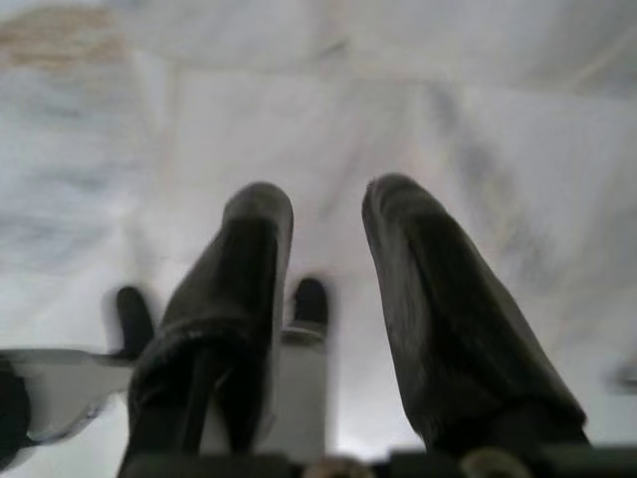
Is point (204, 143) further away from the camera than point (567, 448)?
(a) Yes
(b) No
a
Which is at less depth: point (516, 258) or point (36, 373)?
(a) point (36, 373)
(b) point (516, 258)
a
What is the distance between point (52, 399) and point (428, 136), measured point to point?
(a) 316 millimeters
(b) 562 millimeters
b
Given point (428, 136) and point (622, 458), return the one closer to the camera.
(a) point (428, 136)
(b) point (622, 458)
b
